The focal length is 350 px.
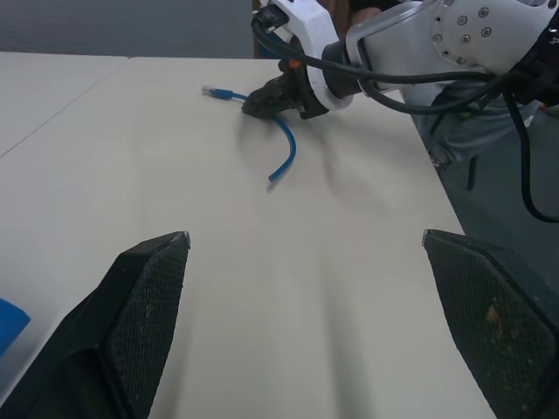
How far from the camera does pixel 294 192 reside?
0.260 meters

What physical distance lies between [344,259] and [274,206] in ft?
0.218

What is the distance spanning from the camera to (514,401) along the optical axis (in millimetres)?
63

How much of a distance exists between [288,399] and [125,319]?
0.112 meters

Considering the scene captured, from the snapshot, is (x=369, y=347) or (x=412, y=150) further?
(x=412, y=150)

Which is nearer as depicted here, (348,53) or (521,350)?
(521,350)

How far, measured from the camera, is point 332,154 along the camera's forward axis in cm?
29.4

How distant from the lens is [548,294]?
2.45 inches

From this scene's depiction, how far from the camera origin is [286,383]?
0.506 ft

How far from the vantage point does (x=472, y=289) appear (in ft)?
0.250

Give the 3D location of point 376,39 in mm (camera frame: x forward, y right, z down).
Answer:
(253, 72, -127)

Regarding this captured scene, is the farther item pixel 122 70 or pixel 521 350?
pixel 122 70

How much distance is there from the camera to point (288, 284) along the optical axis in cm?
19.5

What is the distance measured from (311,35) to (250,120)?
0.316 ft

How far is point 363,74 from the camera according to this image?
9.54 inches

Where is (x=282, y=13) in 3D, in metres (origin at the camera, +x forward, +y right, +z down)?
(0.275, 0.003, -0.160)

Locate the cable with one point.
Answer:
[293,149]

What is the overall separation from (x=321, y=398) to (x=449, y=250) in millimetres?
99
